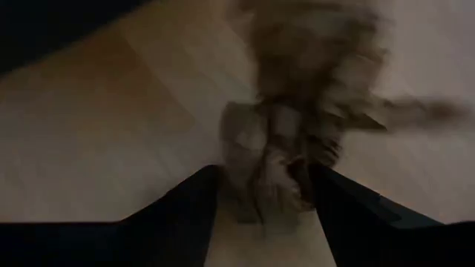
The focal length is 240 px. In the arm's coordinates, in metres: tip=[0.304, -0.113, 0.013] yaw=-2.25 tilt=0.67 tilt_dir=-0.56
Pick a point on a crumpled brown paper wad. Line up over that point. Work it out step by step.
Crumpled brown paper wad: at (286, 159)
Spot straight below the gripper: (263, 175)
Error right in the picture ≈ 0.009 m
Error up in the picture ≈ 0.005 m
Picture right, in the arm's axes = (cos(yaw), sin(yaw)) = (cos(-2.25), sin(-2.25)) = (-0.628, -0.778)
Picture up, in the arm's axes = (-sin(yaw), cos(yaw)) = (0.778, -0.628)
Move = error right × picture right + error up × picture up = 0.009 × (-0.628, -0.778) + 0.005 × (0.778, -0.628) = (-0.002, -0.010) m
Target = tip + move = (0.304, -0.113) + (-0.002, -0.010) = (0.302, -0.123) m
Distance to move = √((-0.002)² + (-0.010)²) = 0.010 m
Lined up before moving (within 0.02 m)? 0.010 < 0.02, so yes
